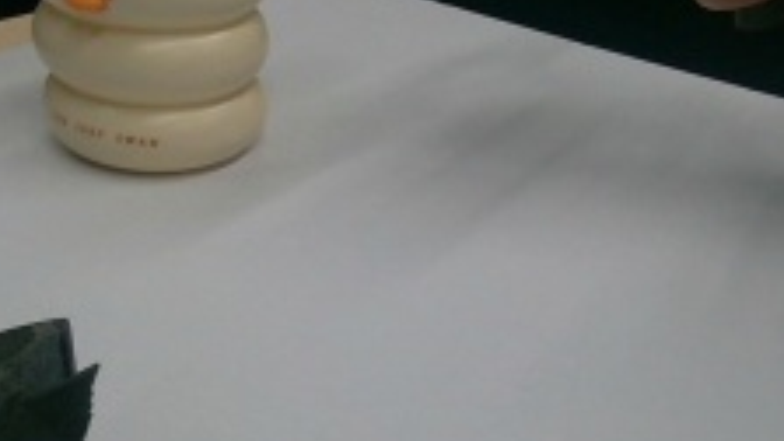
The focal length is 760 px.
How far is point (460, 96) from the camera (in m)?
0.467
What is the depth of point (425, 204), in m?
0.354
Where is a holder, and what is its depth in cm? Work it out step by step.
Location: (148, 33)
Opposite edges: (33, 26), (264, 26)
Apparent span = 264 − 33 = 231 px
Actual span ≈ 9.6 cm
Distance from the camera = focal length × actual span / apparent span = 760 × 9.6 / 231 = 31.6 cm
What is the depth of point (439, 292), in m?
0.298
